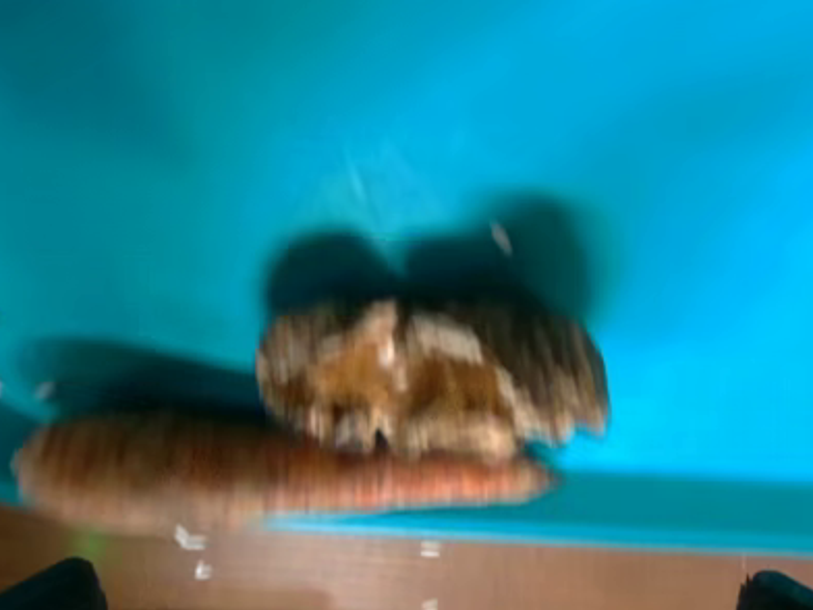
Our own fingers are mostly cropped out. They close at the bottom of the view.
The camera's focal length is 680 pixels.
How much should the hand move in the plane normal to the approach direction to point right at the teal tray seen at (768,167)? Right by 6.3 cm; up by 5.0 cm.
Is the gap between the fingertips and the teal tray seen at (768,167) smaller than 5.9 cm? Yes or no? No.
